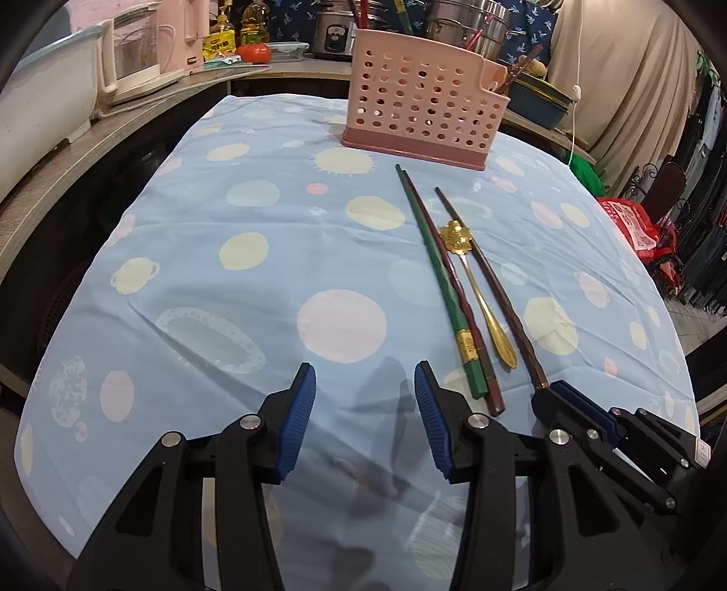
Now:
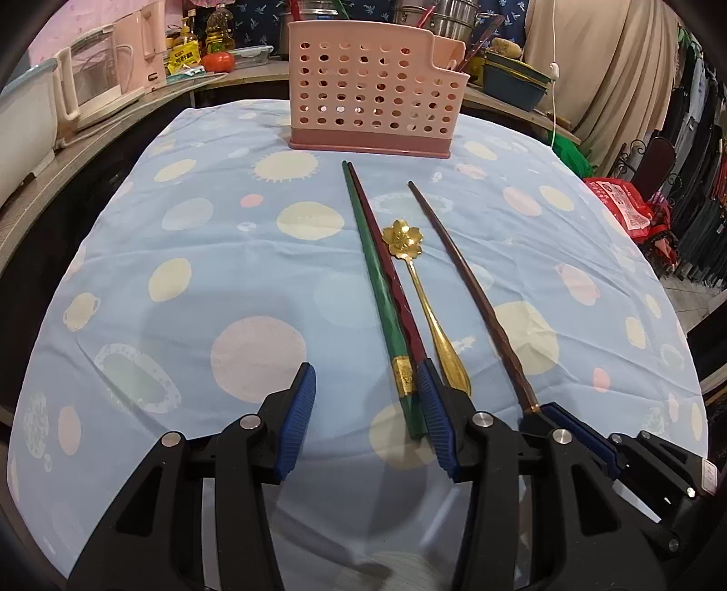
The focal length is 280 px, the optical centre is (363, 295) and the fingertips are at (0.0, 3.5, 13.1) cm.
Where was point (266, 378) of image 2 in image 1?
[352, 343]
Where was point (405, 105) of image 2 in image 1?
[453, 120]
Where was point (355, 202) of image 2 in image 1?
[413, 201]
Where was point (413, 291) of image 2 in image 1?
[467, 280]
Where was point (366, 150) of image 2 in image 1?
[413, 155]
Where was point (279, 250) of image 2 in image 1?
[352, 235]
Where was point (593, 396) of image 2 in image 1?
[604, 379]
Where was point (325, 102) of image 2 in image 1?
[382, 108]
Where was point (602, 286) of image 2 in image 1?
[612, 293]
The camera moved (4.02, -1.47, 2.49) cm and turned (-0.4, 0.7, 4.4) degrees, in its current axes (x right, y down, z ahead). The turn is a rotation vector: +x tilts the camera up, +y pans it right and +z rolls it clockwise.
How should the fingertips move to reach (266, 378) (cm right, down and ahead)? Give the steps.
Match in image 1: (352, 343)
Lens distortion: too large to triangulate
Depth ≈ 12.2 cm
Right of the camera ≈ -4.6 cm
Down from the camera ≈ 3.9 cm
Offset = (right, down, depth) − fingertips = (-4.6, 3.9, 12.2) − (0.0, 3.5, 13.1) = (-4.6, 0.4, -0.9) cm
Is that point where the fingertips would close? maybe
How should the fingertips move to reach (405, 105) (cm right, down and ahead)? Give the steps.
Match in image 1: (453, 120)
Lens distortion: too large to triangulate
Depth ≈ 23.5 cm
Right of the camera ≈ 4.3 cm
Down from the camera ≈ -19.2 cm
Offset = (right, down, depth) − fingertips = (4.3, -19.2, 23.5) − (0.0, 3.5, 13.1) = (4.3, -22.7, 10.4) cm
Is that point where the fingertips would close? no
